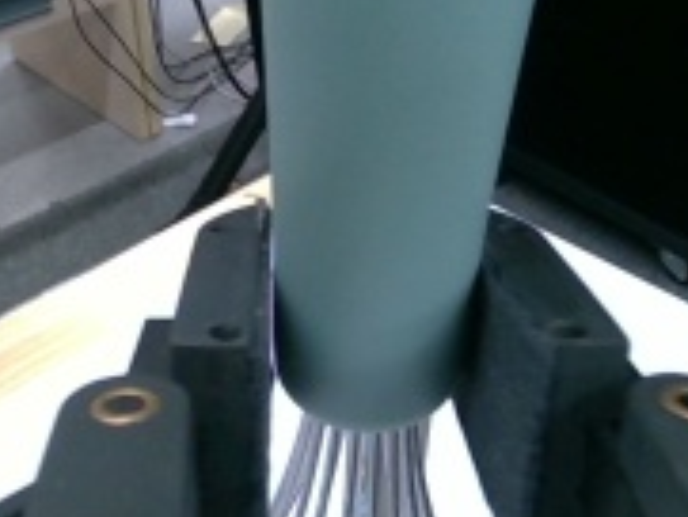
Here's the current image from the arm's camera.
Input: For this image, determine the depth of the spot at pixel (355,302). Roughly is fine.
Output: It's 3 inches away.
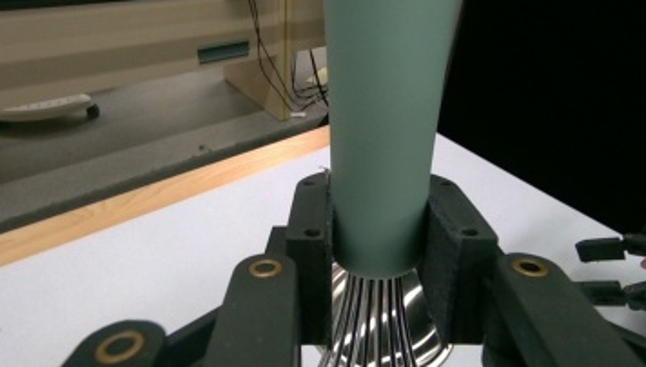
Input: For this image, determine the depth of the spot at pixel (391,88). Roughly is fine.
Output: It's 3 inches away.
